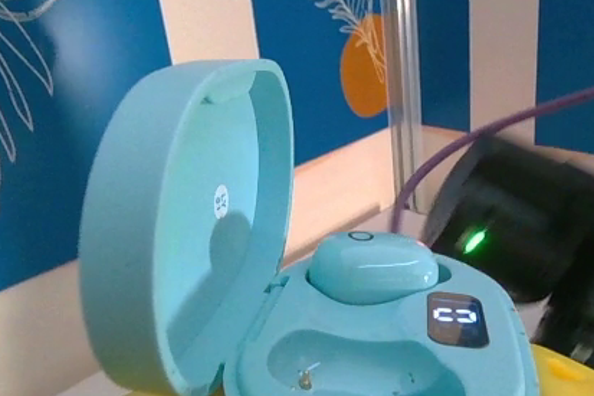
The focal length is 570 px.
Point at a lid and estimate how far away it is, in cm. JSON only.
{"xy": [184, 213], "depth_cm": 7.7}
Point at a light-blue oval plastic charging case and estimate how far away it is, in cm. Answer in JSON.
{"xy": [373, 367], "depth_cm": 7.3}
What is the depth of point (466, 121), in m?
0.914
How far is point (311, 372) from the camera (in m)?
0.073
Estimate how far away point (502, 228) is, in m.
0.252
